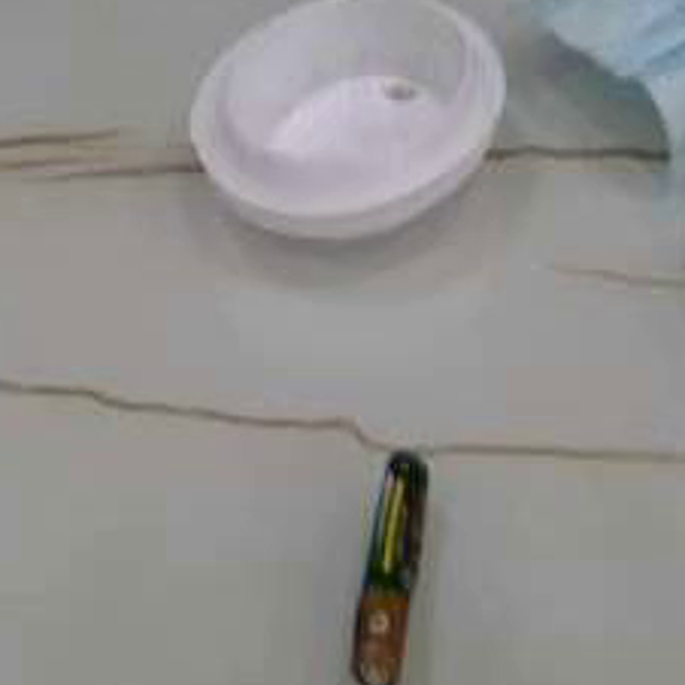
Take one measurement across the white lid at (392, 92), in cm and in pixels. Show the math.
Physical size ≈ 8.9 cm
Edges: (212, 183), (491, 43)
Size in pixels = √((491 − 212)² + (183 − 43)²) = 312 px
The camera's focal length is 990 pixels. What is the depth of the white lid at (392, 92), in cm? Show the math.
Distance from the camera = focal length × physical size ÷ size in pixels = 990 × 8.9 ÷ 312 = 28.2 cm
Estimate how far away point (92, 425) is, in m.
0.247
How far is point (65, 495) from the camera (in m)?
0.234
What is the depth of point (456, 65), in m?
0.299
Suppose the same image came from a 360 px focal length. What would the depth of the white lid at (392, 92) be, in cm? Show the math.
Distance from the camera = focal length × physical size ÷ size in pixels = 360 × 8.9 ÷ 312 = 10.3 cm
